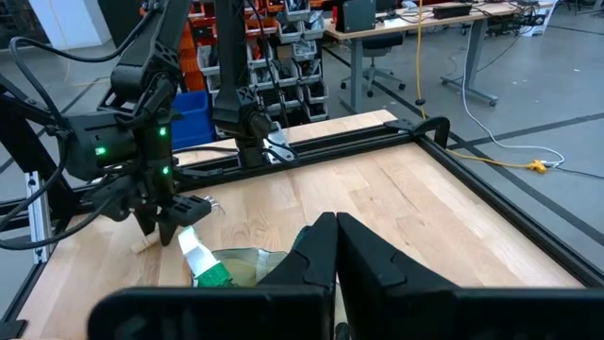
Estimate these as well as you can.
- depth to pixel <384, 28>: 2.07 metres.
- point-to-point distance pixel <74, 38>–pixel <472, 58>: 5.16 metres.
- farther item, pixel <461, 44> vs pixel <443, 195>: Pixel <461, 44>.
- depth at pixel <193, 39>: 2.19 metres.
- pixel <472, 58> range from camera: 2.79 metres.
- camera-nearest of pixel <74, 38> and pixel <458, 145>: Pixel <458, 145>.
- distance pixel <193, 39> to pixel <443, 195>: 2.20 metres.
